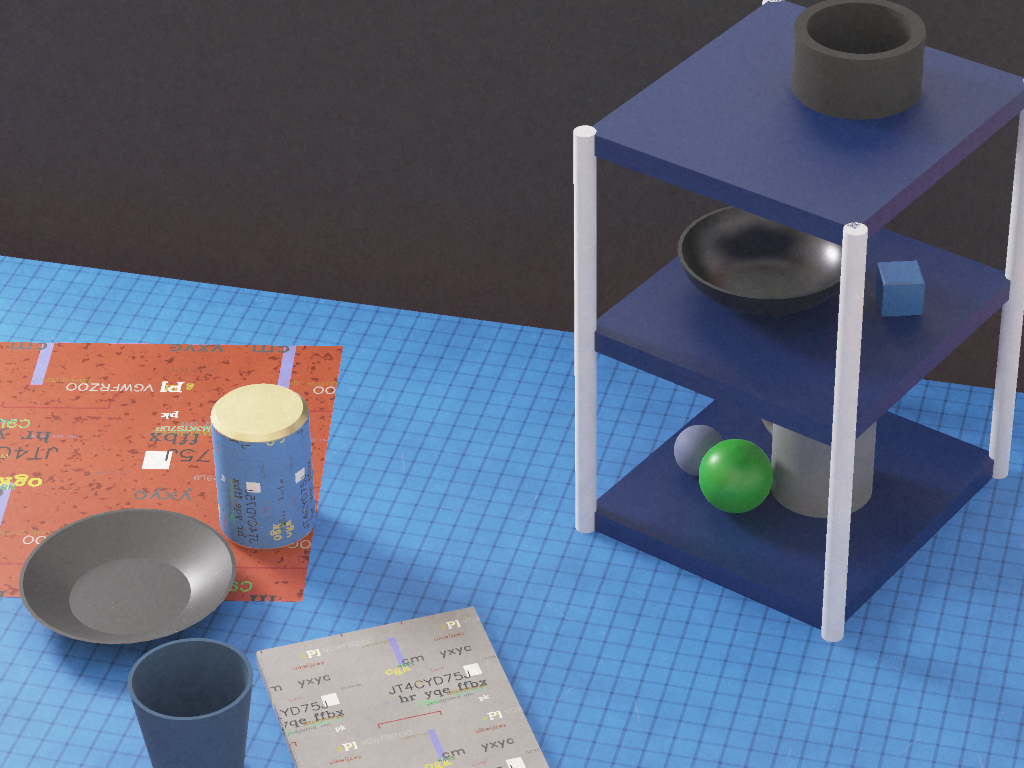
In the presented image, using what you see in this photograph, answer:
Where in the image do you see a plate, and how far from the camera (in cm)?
(127, 576), 232.3 cm

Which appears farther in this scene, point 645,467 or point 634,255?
point 634,255

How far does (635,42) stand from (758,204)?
46.7 cm

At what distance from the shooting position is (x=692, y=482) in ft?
7.831

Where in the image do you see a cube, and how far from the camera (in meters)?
(900, 288), 2.255 meters

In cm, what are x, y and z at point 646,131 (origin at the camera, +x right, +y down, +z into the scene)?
(9.5, -17.8, 216.7)

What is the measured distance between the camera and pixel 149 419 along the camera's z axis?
2.496 m

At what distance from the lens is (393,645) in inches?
88.23

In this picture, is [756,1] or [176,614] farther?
[756,1]

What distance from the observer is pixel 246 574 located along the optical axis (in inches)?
91.71

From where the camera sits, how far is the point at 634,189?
2.616 m

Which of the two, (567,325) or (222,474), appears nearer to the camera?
(222,474)

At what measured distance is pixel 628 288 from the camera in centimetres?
267.5

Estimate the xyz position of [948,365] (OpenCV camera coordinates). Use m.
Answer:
(0.374, -0.016, 2.635)

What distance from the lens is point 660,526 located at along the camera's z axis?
2.342 m

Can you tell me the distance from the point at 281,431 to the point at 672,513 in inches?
12.13

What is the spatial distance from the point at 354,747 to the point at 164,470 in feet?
1.250

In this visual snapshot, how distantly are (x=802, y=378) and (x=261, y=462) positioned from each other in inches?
16.21

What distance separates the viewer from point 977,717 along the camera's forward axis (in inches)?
85.96
